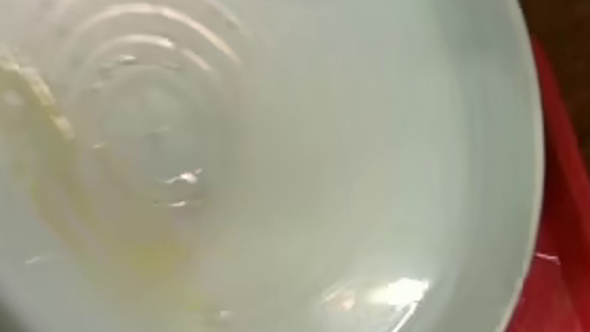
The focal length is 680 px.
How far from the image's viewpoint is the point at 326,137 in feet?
0.540

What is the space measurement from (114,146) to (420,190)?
0.083 metres

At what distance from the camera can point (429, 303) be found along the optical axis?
16.1cm

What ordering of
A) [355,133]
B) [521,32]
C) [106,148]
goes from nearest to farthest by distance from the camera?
[521,32]
[355,133]
[106,148]

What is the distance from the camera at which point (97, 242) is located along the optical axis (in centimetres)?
19.5

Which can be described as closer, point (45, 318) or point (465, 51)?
point (465, 51)

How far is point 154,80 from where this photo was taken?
0.178 meters

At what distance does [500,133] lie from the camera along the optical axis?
0.143 metres

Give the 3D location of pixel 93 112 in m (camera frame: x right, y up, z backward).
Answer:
(-0.052, 0.014, -0.186)

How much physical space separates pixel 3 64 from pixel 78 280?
61 millimetres

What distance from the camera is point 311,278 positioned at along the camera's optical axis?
0.570 ft

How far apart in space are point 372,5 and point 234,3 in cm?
3.4

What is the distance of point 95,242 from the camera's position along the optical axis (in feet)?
0.638

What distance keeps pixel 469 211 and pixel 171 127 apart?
7.9 cm

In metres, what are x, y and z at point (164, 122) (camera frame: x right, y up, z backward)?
(-0.032, 0.011, -0.180)

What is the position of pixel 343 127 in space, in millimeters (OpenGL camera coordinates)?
(12, 9, -162)

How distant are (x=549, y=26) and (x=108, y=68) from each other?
0.109 metres

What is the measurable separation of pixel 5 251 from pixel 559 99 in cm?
15.4

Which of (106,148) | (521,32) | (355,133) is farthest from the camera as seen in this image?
(106,148)

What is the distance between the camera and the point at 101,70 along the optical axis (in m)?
0.181

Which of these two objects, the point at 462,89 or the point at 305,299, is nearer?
the point at 462,89

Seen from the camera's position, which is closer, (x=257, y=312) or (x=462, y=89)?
(x=462, y=89)

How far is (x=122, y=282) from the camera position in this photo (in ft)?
0.640
